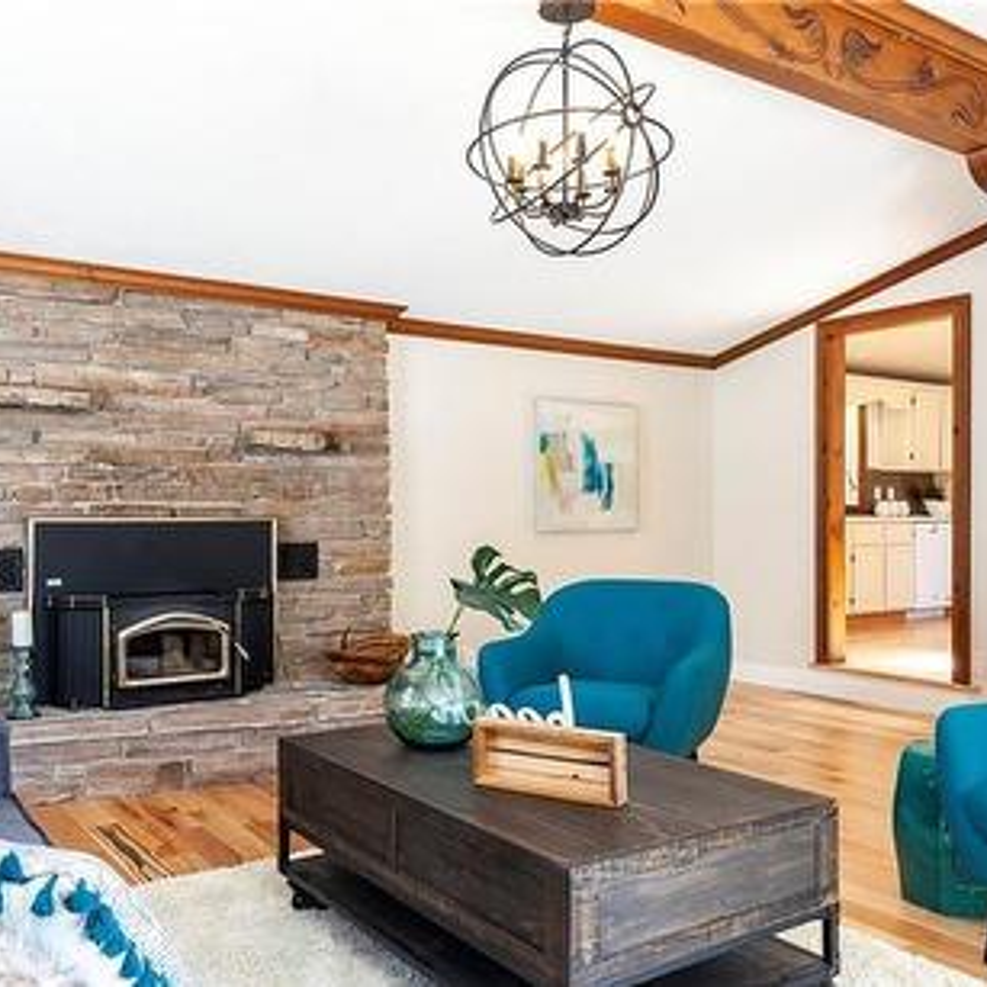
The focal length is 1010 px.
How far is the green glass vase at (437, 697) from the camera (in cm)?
261.7
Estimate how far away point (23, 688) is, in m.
3.984
